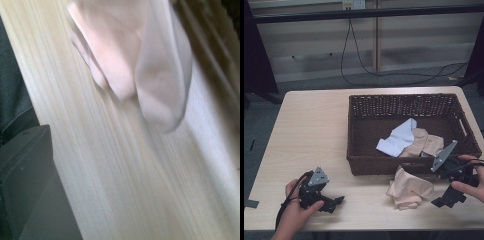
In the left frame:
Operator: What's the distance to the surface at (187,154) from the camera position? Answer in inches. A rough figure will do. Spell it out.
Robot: Six inches
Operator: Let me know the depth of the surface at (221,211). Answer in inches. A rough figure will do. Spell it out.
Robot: Six inches
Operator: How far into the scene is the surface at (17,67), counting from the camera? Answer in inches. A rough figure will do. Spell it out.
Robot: Eleven inches
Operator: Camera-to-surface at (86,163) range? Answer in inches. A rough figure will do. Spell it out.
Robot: Seven inches
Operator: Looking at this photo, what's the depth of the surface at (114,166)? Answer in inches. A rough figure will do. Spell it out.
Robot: Seven inches
